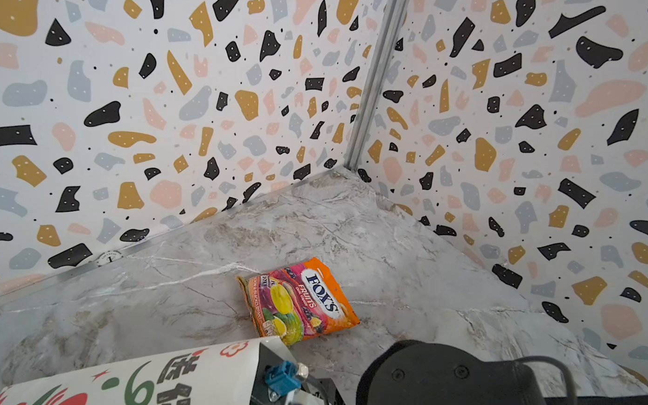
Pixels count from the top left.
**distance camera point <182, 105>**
Somewhere near 481 millimeters.

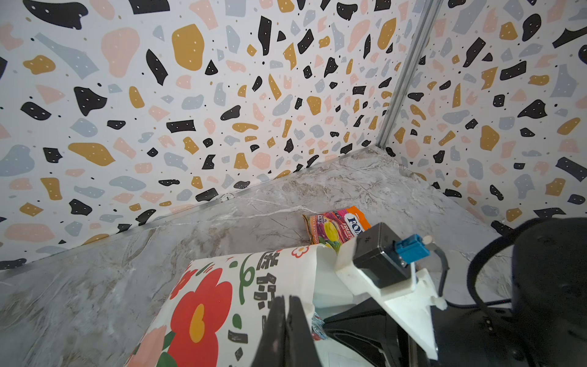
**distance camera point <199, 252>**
Somewhere near 455 millimeters.

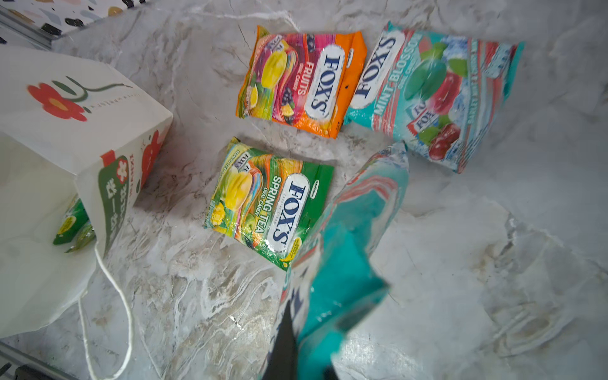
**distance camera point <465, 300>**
Somewhere near 217 millimeters.

